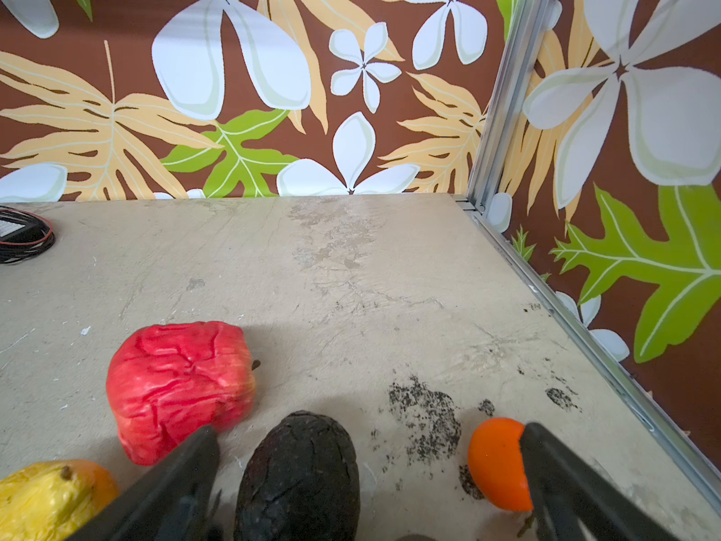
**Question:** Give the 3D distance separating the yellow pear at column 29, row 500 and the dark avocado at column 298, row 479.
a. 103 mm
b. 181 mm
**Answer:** a

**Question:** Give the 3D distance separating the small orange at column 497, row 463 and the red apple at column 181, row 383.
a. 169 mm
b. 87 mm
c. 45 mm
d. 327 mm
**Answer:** a

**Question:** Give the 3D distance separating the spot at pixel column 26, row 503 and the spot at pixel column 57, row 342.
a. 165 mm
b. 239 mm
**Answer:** a

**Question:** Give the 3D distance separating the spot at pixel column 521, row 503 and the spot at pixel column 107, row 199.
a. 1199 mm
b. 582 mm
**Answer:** b

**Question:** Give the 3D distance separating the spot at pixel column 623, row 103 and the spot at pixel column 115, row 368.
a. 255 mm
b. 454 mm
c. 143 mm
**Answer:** b

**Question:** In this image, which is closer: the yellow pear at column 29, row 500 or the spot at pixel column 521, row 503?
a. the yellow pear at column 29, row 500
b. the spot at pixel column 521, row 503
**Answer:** a

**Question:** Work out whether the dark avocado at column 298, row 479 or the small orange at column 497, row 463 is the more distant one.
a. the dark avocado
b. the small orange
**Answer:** b

